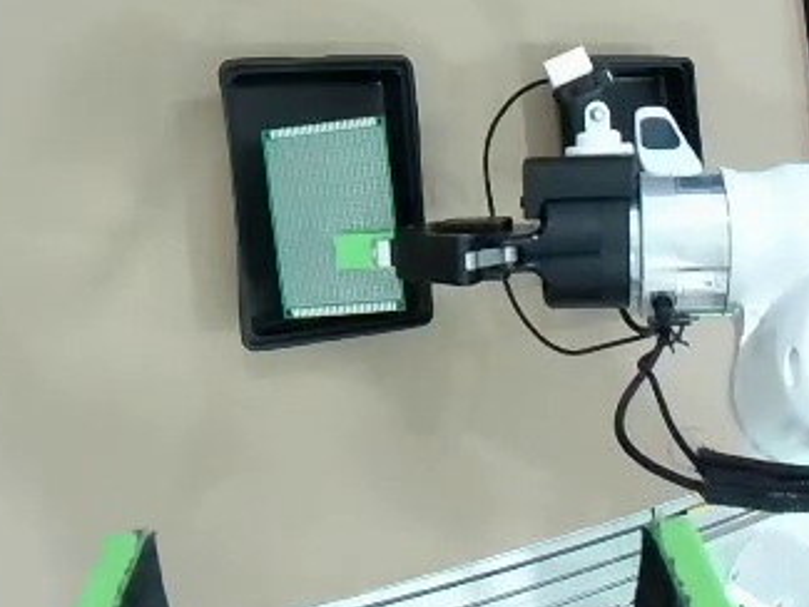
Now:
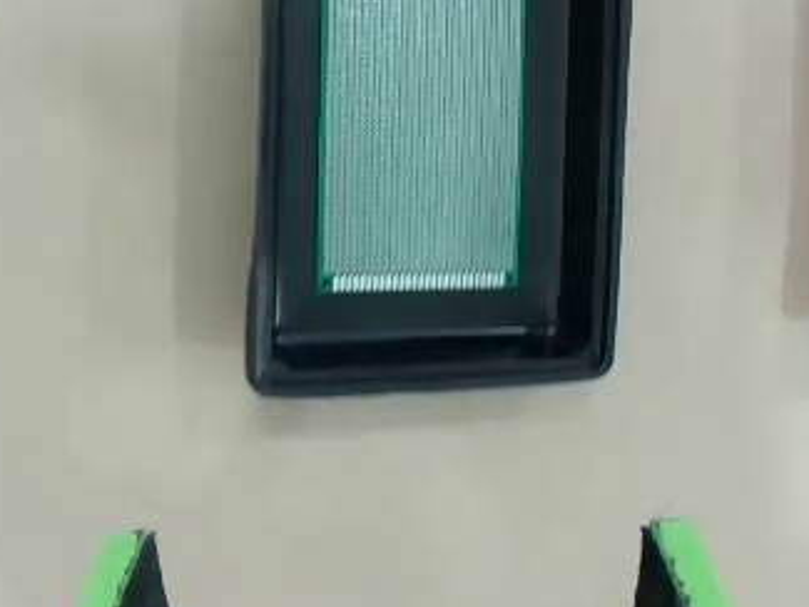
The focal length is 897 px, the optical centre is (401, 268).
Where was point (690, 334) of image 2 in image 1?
[485, 300]
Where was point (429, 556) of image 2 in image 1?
[352, 444]
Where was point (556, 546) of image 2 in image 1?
[425, 433]
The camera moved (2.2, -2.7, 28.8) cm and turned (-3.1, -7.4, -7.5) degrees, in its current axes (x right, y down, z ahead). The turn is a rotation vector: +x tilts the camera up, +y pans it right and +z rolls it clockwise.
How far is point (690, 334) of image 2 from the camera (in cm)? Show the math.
Same point in image 1: (485, 300)
Lens distortion: too large to triangulate
Depth: about 38.2 cm
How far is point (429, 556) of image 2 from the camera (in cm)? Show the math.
Same point in image 1: (352, 444)
Lens distortion: too large to triangulate
Depth: about 36.2 cm
